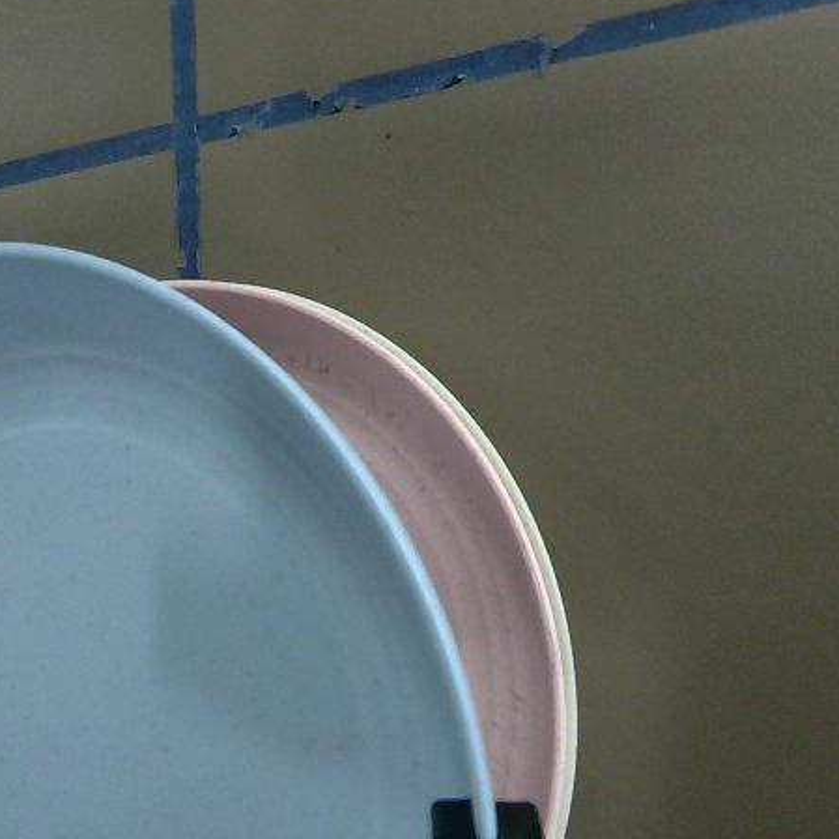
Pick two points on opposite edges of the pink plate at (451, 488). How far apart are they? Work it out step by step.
Actual size: about 14.1 cm
Edge pixels: (285, 292), (575, 747)
Size in the image = sqrt((575 - 285)^2 + (747 - 292)^2) = 540 px
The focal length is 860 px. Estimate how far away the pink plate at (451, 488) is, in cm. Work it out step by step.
Distance from the camera = focal length * actual size / size in the image = 860 * 14.1 / 540 = 22.5 cm
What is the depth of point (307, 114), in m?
0.28
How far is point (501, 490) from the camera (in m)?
0.22
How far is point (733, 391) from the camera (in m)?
0.23
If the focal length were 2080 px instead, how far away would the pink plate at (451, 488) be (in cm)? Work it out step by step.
Distance from the camera = focal length * actual size / size in the image = 2080 * 14.1 / 540 = 54.3 cm
